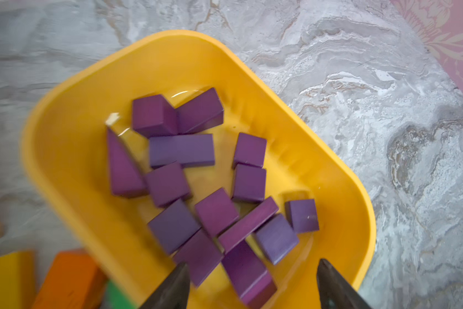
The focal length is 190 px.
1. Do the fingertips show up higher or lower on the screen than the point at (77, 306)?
higher
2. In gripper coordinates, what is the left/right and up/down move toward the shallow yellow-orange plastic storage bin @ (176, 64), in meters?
0.075 m left, 0.086 m up
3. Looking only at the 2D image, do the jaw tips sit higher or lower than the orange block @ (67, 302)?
higher
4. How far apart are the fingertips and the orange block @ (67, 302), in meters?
0.137 m
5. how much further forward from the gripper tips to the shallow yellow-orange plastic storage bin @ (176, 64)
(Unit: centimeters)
13.9 cm
